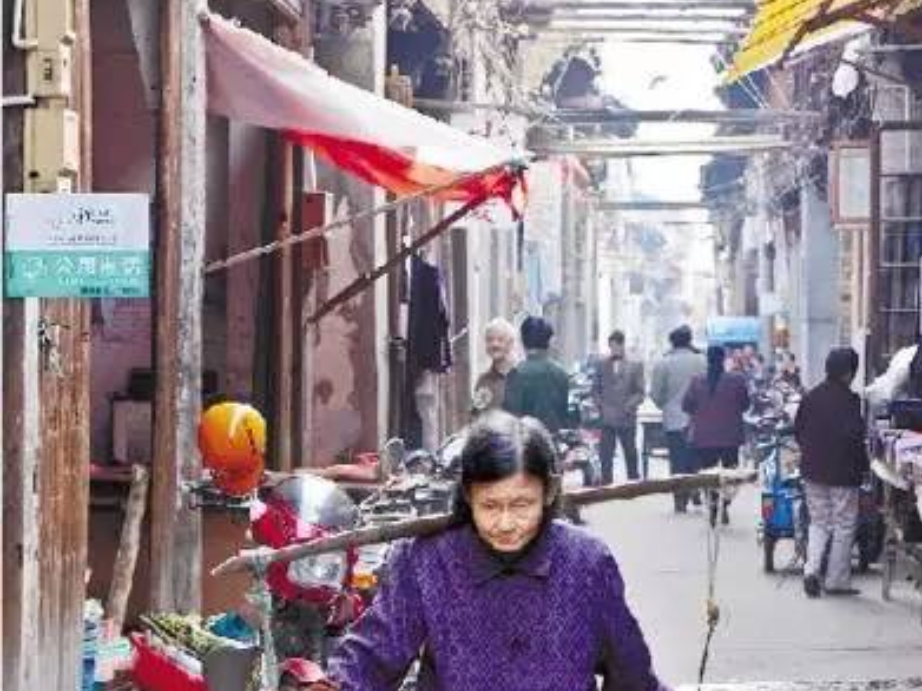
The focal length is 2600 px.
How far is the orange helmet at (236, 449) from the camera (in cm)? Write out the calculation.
Endpoints: (232, 400), (232, 497)
Real span ~ 40.2 cm
Span in pixels = 497 - 400 = 97 px
Distance from the camera = focal length * real span / span in pixels = 2600 * 40.2 / 97 = 1077.5 cm
